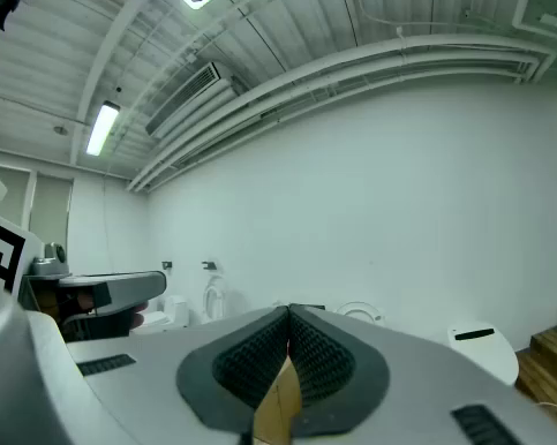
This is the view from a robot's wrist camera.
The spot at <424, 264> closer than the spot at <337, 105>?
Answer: Yes
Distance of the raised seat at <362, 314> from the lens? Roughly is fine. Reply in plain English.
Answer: That's 1.0 m.
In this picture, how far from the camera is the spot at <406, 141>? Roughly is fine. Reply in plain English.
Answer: I'd say 1.1 m.
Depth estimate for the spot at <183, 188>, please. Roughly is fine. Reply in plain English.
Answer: It's roughly 2.5 m from the lens.
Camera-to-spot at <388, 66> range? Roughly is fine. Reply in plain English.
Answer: I'd estimate 0.9 m.
